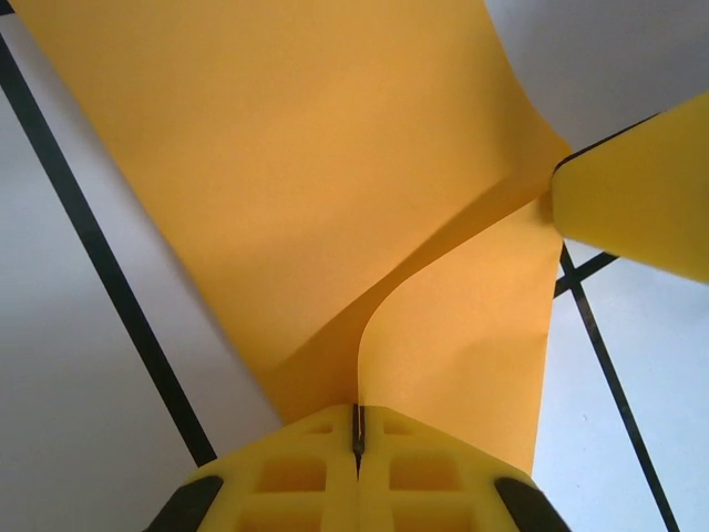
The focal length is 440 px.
point (96,192) z-depth (cm)	8.2
point (618,483) compared to point (265,106), nearer	point (265,106)
point (468,329) camera depth (cm)	10.3
point (501,386) minus point (86,170) depth (cm)	2.5
point (519,205) depth from viewpoint (cm)	11.0
Euclidean distance point (468,329) to point (519,205) (cm)	3.4
